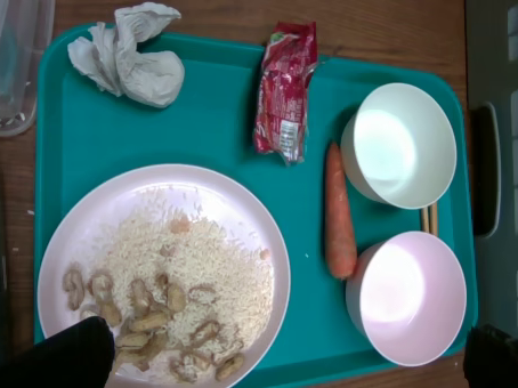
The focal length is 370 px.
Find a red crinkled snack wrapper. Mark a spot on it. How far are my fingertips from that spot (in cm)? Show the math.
Where the fingertips would meet: at (285, 337), depth ≈ 9.5 cm
Red crinkled snack wrapper: at (290, 57), depth ≈ 33.7 cm
Forward = object depth - fingertip depth = 33.7 - 9.5 = 24.2 cm
Right of the fingertips ≈ 0.2 cm
Down from the fingertips ≈ -16.9 cm
Straight-line distance = √(forward² + right² + down²) = √(24.2² + 0.2² + (-16.9)²) = 29.5 cm
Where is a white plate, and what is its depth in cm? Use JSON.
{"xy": [193, 186], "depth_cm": 30.4}
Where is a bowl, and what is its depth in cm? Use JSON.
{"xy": [406, 285], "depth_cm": 37.2}
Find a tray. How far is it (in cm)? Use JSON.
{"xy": [107, 136], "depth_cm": 29.5}
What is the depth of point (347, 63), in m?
0.370
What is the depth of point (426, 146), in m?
0.379
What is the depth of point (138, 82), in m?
0.279
